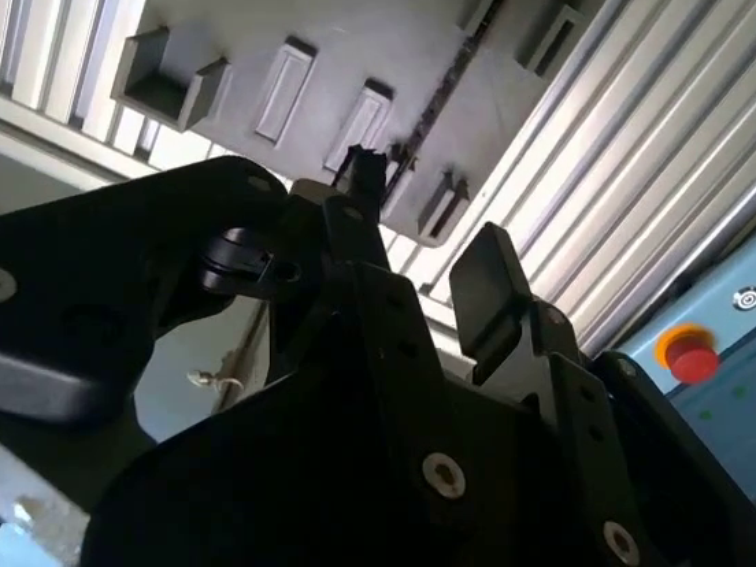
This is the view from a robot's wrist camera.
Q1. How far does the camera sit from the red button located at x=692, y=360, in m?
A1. 0.330 meters

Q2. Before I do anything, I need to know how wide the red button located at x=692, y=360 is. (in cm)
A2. 2.7 centimeters

